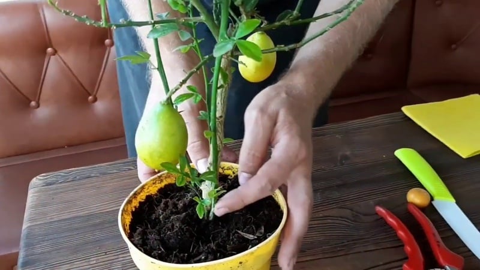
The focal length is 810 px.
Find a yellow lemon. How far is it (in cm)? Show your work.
Location: (161, 136)
Edges: (155, 168), (167, 104)
Size in pixels = sqrt((167 - 155)**2 + (168 - 104)**2) = 65 px
Physical size ~ 6.9 cm
Distance from the camera = focal length * physical size / size in pixels = 810 * 6.9 / 65 = 86.0 cm
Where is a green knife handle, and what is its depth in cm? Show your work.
Location: (424, 173)
Edges: (400, 148), (452, 201)
Size in pixels = sqrt((452 - 400)**2 + (201 - 148)**2) = 74 px
Physical size ~ 11.2 cm
Distance from the camera = focal length * physical size / size in pixels = 810 * 11.2 / 74 = 122.6 cm
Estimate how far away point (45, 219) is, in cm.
115.9
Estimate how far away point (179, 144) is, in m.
0.849
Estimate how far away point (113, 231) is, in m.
1.126
